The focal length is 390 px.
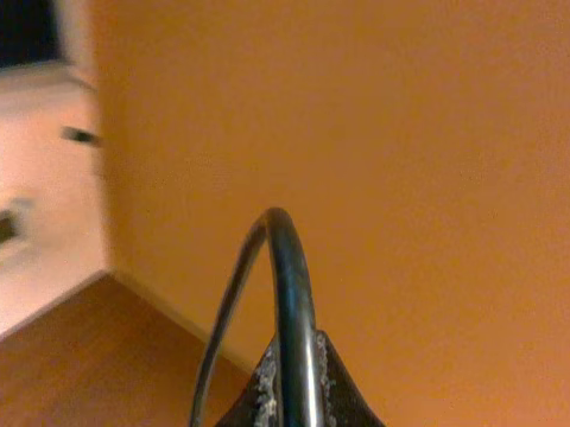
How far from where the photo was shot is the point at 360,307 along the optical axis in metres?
0.502

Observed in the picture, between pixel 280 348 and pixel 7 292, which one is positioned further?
pixel 7 292

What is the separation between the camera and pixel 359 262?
473mm

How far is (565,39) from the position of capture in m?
0.279

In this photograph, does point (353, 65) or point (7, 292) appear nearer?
point (353, 65)

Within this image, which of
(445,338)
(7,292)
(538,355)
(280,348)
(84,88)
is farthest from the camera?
(7,292)

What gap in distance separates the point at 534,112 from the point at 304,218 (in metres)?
0.271

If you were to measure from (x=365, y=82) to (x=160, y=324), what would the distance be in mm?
571

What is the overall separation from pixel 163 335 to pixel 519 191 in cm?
61.6

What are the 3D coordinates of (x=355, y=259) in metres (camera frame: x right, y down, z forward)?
(0.088, 0.056, 0.474)

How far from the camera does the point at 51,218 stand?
2.008ft

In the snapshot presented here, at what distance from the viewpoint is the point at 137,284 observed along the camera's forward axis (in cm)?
75.5

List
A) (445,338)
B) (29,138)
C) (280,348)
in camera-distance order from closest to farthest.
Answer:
(280,348) → (445,338) → (29,138)

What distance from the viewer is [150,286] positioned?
739 mm

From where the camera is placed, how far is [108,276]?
77.8cm

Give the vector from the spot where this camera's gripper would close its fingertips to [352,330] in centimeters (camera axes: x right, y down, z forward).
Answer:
(8.8, 12.6, 43.1)

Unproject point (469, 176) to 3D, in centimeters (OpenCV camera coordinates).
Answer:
(17.7, -3.6, 36.0)

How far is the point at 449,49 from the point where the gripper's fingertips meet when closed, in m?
0.318

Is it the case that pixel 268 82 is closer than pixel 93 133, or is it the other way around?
pixel 268 82

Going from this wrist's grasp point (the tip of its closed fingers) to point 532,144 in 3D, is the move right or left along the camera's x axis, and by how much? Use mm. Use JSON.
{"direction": "right", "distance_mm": 210}

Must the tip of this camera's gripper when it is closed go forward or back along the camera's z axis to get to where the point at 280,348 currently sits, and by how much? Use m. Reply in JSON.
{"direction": "back", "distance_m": 0.021}

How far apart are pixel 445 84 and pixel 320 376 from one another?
0.333 m

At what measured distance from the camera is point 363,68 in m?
0.365

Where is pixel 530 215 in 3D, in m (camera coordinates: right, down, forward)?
(0.231, 0.002, 0.350)

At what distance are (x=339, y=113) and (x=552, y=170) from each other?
0.669ft

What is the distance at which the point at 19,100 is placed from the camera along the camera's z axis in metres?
0.497

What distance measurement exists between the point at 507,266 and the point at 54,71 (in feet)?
2.025
